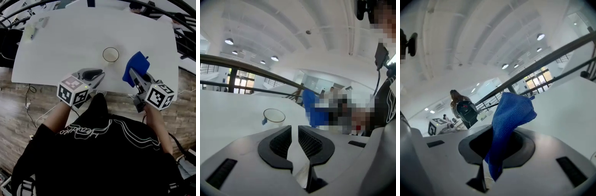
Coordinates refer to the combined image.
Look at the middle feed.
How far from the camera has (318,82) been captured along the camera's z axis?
5.004 meters

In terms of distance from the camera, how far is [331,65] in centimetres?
272.7

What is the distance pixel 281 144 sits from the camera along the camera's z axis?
7.3 centimetres

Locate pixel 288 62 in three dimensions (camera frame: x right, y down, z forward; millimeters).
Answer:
(-797, -2992, 4422)

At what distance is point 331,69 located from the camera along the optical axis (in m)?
2.766

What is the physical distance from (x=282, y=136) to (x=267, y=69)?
769.4 centimetres

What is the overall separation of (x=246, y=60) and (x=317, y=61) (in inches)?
270.65

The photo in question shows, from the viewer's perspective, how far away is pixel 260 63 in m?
5.438

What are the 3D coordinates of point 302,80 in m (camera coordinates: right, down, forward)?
(0.397, -1.710, 5.409)

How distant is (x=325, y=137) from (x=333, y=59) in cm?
392.4

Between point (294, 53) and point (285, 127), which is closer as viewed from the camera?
point (285, 127)

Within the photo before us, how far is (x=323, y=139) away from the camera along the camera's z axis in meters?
0.061

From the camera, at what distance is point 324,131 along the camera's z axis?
8.0 centimetres

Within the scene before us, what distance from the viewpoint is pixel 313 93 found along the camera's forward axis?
0.731 ft

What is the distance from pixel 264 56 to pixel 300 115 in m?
7.225

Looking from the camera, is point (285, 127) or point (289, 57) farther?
point (289, 57)

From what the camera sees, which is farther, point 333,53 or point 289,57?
point 289,57
